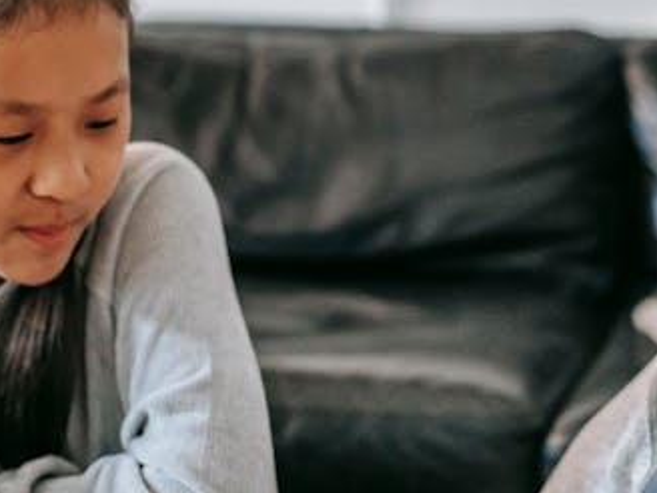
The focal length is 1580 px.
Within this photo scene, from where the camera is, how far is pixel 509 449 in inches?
68.3

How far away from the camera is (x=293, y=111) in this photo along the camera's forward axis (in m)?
2.34

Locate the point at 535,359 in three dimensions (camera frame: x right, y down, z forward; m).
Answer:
(0.25, 0.14, 1.91)

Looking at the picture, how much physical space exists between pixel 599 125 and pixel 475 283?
292 mm

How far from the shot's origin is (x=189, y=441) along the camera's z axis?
114 cm

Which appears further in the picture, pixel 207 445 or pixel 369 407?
pixel 369 407

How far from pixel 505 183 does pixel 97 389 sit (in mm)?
1096

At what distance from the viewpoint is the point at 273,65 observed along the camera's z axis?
7.83 feet

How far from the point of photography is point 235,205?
231 cm

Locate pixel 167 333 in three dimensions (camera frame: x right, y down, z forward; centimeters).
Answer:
(-12, 6, 119)

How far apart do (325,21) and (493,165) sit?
55 cm

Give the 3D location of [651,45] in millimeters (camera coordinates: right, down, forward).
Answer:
(475, -296, 2297)

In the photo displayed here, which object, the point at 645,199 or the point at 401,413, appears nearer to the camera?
the point at 401,413

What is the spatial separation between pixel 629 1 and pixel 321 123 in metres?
0.57

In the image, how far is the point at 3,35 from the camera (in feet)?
3.59

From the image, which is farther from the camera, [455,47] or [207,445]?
[455,47]

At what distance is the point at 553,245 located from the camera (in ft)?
7.39

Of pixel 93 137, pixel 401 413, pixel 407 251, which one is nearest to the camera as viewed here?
pixel 93 137

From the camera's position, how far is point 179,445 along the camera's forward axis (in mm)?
1140

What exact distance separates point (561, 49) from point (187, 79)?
0.56 meters

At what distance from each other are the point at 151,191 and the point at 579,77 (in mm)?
1146

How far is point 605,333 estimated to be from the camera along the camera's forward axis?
2.12 meters

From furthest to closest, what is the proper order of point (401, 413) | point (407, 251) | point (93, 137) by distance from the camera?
point (407, 251) → point (401, 413) → point (93, 137)
